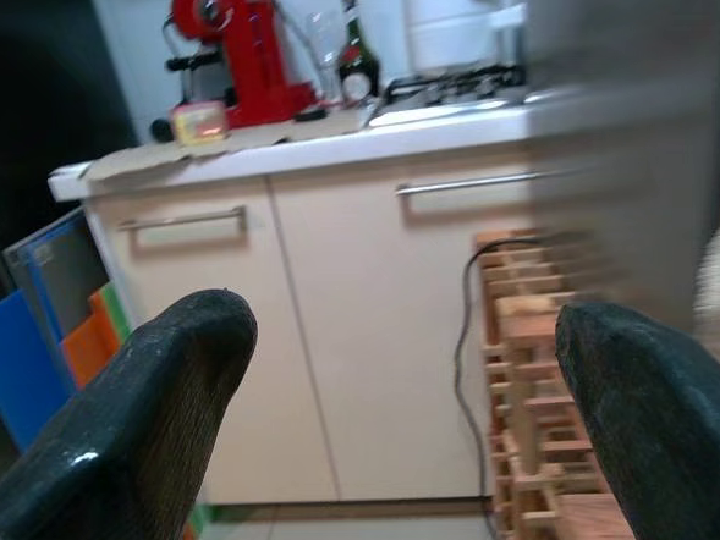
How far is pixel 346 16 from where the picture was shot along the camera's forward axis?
1041 millimetres

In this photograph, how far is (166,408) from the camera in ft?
0.22

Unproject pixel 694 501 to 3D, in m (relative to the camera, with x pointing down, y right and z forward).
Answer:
(0.030, 0.043, 0.063)

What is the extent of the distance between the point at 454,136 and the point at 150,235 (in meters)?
0.49

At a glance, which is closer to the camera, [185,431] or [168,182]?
[185,431]

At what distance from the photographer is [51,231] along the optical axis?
76.5cm

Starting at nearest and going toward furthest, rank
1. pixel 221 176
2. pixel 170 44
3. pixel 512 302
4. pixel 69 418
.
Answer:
pixel 69 418 → pixel 512 302 → pixel 221 176 → pixel 170 44

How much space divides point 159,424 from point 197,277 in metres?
0.79

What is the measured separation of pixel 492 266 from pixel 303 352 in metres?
0.36

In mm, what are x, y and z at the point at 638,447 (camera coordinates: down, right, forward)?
(27, 42, 75)

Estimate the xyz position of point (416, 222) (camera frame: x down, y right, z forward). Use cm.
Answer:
(-6.9, 8.4, 73.5)

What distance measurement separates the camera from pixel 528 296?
0.53 meters

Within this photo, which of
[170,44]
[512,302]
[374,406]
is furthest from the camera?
[170,44]

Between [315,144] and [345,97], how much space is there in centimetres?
42.2

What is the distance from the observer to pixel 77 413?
62 mm

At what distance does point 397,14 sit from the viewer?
1.03 metres

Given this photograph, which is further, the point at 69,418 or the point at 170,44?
the point at 170,44

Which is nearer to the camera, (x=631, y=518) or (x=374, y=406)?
(x=631, y=518)

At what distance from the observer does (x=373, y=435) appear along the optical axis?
0.90 metres

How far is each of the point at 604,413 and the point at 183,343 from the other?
0.230 ft

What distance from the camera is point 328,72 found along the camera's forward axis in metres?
1.09

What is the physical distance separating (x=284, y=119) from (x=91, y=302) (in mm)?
495

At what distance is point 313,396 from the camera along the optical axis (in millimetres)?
884
